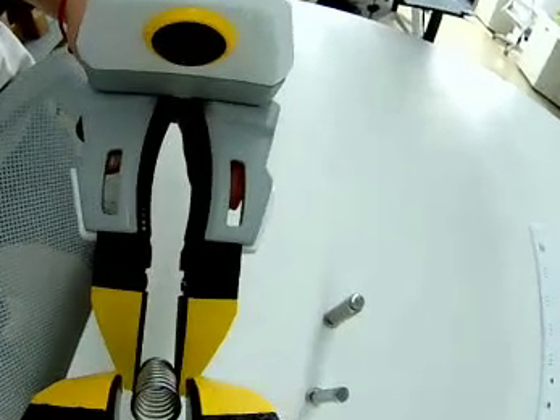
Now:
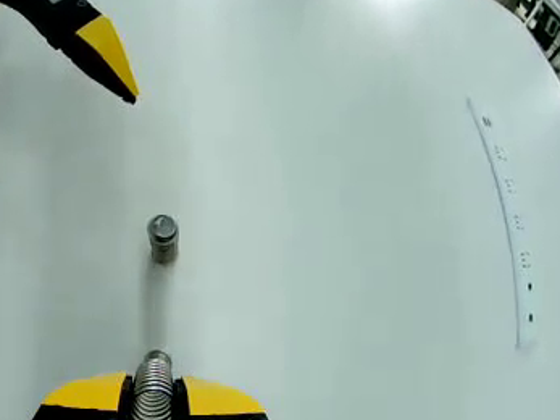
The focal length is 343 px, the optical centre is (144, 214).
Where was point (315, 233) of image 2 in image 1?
[418, 317]
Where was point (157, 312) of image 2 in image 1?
[318, 358]
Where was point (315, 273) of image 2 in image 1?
[415, 345]
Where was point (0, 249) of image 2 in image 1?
hidden
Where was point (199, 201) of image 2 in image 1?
[353, 283]
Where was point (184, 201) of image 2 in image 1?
[344, 282]
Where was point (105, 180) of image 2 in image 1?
[292, 256]
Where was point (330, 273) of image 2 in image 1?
[423, 346]
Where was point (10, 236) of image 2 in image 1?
hidden
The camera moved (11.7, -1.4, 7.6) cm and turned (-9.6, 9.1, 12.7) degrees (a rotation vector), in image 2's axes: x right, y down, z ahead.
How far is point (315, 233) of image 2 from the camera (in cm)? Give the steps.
In image 1: (418, 317)
Lens distortion: too large to triangulate
Estimated depth: about 22.0 cm
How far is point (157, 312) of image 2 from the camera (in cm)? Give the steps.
In image 1: (318, 358)
Lens distortion: too large to triangulate
Estimated depth: about 20.9 cm
